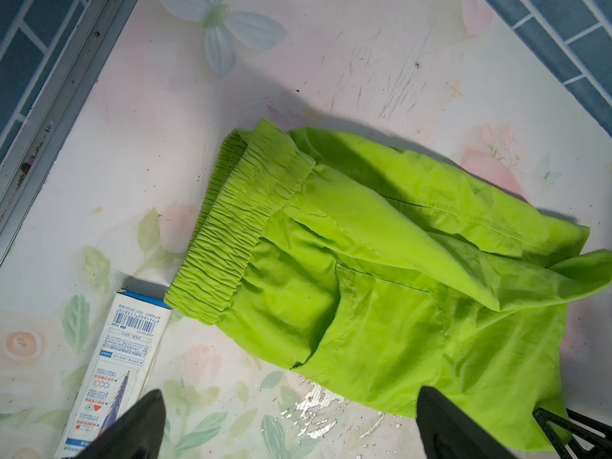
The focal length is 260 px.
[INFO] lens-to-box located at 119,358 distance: 21.4 centimetres
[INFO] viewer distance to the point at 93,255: 22.3 centimetres
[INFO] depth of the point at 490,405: 35.0 centimetres
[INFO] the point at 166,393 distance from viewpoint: 23.8 centimetres
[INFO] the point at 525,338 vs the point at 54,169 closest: the point at 54,169
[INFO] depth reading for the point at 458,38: 36.9 centimetres
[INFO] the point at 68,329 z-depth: 21.4 centimetres
